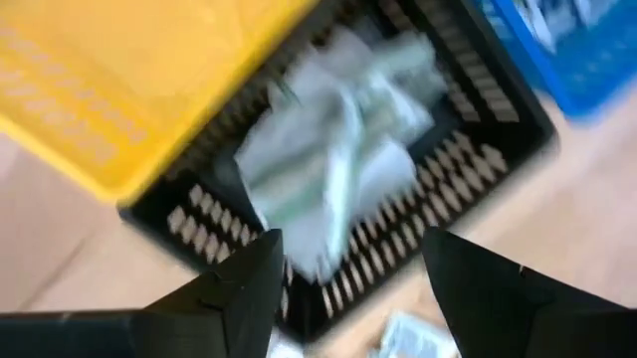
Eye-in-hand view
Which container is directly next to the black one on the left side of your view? The yellow bin is directly next to the black one on the left.
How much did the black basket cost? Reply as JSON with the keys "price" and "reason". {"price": null, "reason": "The price can't be told from the photo."}
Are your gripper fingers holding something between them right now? No, they're open and empty.
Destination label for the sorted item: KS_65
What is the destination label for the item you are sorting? The destination label is KS_65.
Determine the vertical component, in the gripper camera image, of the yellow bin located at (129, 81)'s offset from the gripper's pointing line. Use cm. Looks like 4.9 cm up.
